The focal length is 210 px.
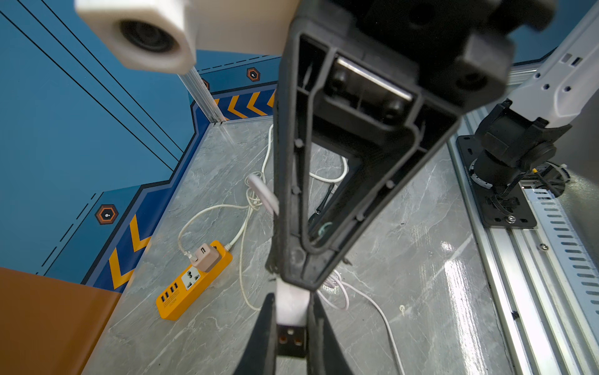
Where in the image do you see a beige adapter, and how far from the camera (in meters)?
(207, 257), 0.398 meters

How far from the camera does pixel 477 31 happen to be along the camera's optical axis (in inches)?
2.37

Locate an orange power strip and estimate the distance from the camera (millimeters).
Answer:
[191,282], 422 millimeters

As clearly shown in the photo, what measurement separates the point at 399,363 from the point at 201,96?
83.9 cm

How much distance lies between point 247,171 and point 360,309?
41.1cm

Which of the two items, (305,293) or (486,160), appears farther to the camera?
(486,160)

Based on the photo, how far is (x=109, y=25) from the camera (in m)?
0.070

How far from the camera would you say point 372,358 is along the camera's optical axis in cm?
31.3

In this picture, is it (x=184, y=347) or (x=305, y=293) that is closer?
(x=305, y=293)

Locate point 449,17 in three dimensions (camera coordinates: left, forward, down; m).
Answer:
(-0.045, 0.060, -0.045)

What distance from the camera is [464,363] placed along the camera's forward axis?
0.286 metres

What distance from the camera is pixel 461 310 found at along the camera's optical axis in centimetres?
31.6

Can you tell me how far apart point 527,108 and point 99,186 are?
0.785 metres

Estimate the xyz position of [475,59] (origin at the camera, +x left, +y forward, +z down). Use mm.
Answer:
(-52, 60, -33)

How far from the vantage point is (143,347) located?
40.8cm

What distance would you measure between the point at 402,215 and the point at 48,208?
67.8 centimetres

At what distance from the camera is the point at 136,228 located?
0.548 meters

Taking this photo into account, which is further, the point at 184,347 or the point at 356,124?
the point at 184,347

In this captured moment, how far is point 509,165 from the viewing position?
0.318 metres
